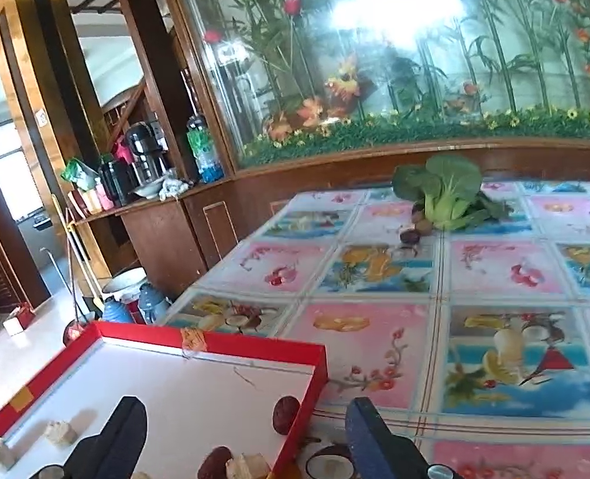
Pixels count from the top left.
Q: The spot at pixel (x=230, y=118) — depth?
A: 141.7cm.
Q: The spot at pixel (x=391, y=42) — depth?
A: 112.3cm.
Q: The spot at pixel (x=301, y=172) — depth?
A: 134.5cm.
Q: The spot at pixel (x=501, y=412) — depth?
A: 17.7cm.
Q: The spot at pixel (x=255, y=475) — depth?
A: 15.0cm.
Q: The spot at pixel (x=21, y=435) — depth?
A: 20.6cm.
